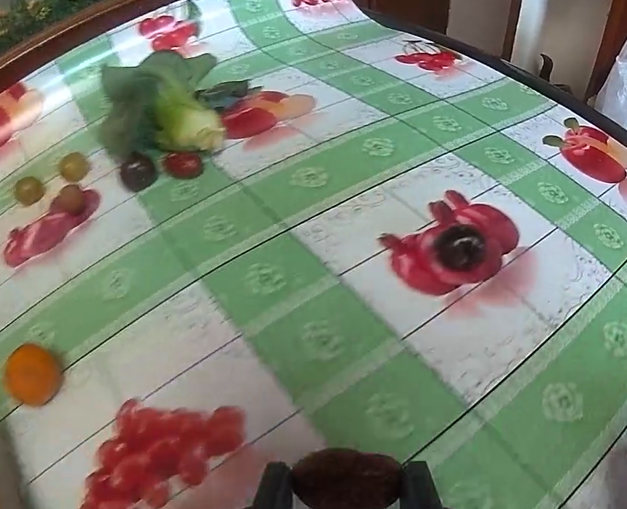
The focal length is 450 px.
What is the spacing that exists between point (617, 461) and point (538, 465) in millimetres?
43

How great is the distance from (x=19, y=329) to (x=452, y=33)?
172.5 cm

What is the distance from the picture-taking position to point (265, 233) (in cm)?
25.9

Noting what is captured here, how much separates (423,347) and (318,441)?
6.7 cm

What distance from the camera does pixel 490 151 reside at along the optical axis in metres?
0.31

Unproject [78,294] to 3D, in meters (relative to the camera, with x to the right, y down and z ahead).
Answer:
(-0.141, 0.017, 0.242)

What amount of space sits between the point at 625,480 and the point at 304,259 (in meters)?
0.20

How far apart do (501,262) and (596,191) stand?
122mm

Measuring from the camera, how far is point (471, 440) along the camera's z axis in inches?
6.64

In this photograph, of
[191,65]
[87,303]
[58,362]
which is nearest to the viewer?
[58,362]

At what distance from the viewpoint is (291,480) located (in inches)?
4.09

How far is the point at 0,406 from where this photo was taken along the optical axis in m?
0.20

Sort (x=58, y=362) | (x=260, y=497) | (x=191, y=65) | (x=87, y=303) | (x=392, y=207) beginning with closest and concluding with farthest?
(x=260, y=497) < (x=58, y=362) < (x=87, y=303) < (x=392, y=207) < (x=191, y=65)

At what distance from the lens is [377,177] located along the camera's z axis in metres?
0.29

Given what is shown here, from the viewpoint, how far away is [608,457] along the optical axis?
0.15 meters

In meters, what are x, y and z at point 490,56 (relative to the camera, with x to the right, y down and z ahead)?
(0.176, -0.218, 0.411)

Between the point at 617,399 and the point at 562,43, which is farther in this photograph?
the point at 562,43

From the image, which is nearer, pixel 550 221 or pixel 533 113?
pixel 550 221

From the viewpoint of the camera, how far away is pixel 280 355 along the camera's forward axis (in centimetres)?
20.3

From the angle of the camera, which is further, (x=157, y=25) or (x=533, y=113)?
(x=157, y=25)

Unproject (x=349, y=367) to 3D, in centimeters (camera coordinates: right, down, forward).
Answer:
(1.6, 5.1, 19.6)

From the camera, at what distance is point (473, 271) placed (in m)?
0.23

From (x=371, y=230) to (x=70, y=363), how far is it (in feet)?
0.60
